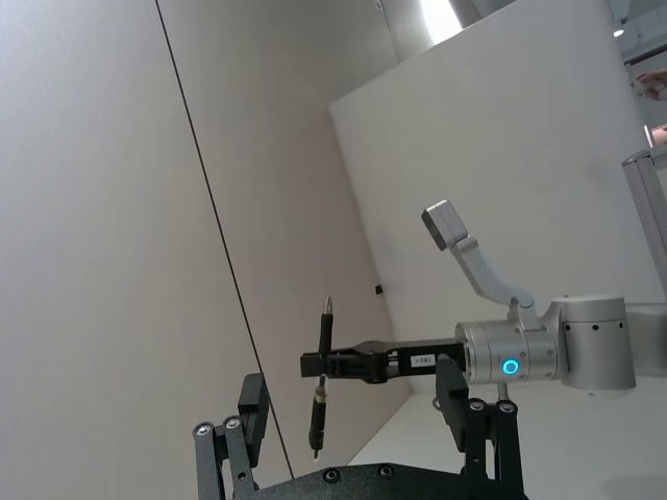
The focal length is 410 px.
Could you estimate how far the spot at pixel x=592, y=143 is from the camera (centimetres)?
Answer:
71.8
distance camera the spot at pixel x=613, y=157
Give it in centimetres.
Answer:
70.6
In terms of distance from the camera, does the spot at pixel x=197, y=357 exceed the spot at pixel x=246, y=256? Reply YES or NO.
Answer:
NO
